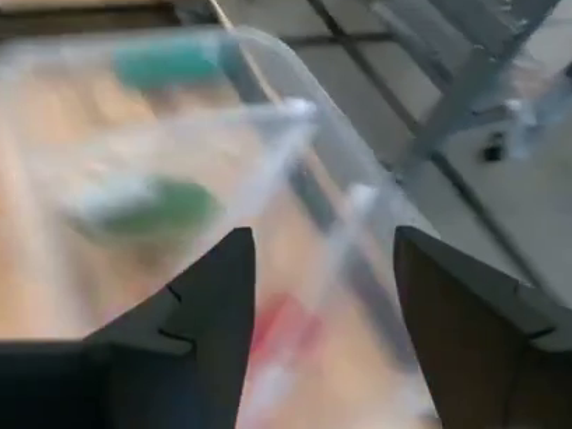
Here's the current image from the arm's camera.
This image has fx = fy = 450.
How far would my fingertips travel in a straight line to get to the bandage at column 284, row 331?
0.250 meters, roughly.
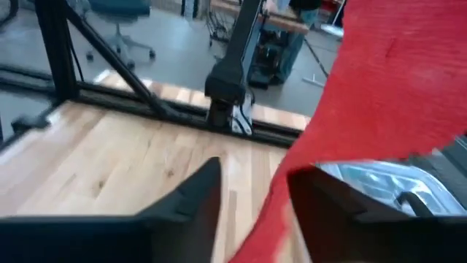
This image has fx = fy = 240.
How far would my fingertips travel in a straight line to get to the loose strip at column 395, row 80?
0.065 meters, roughly.
